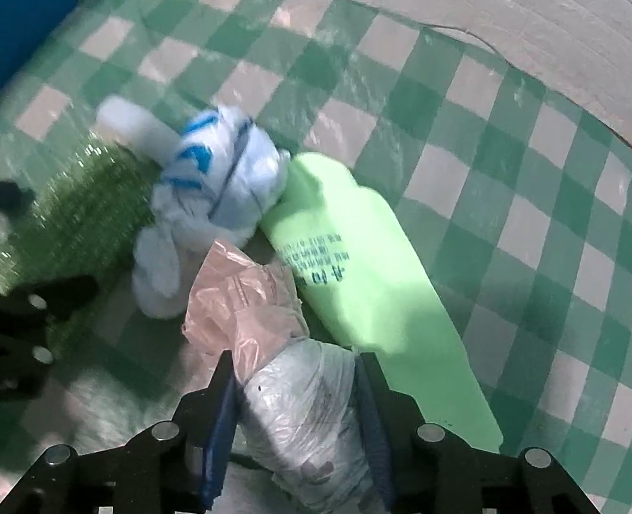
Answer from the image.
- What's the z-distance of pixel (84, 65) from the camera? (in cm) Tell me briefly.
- The camera is separated from pixel (84, 65) by 18.8 centimetres.
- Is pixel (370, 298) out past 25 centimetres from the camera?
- No.
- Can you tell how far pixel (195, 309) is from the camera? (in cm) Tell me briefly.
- In camera coordinates, pixel (195, 309) has a depth of 12.4 centimetres.
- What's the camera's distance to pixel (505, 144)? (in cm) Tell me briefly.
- In camera coordinates, pixel (505, 144) has a depth of 19.3 centimetres.
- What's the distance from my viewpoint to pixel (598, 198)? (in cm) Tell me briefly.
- Seen from the camera, pixel (598, 198) lies at a depth of 18.9 centimetres.
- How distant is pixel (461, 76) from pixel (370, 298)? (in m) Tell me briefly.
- Straight-line distance, pixel (370, 298) to pixel (461, 76): 0.148 metres.
